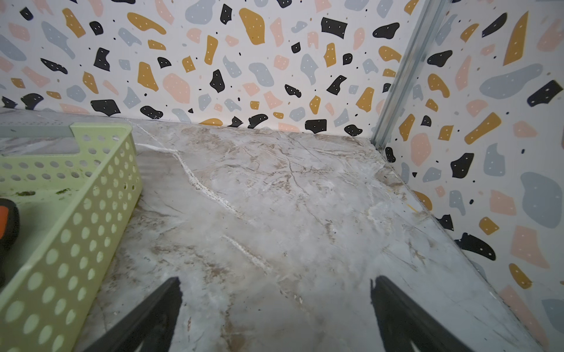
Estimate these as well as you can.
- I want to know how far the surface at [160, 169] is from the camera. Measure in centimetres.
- 31 cm, roughly.
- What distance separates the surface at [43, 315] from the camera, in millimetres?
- Maybe 116 mm.
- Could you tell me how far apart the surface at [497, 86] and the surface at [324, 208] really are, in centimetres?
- About 30 cm apart.
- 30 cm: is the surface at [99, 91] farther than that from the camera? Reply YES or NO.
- YES
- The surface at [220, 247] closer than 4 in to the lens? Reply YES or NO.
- NO
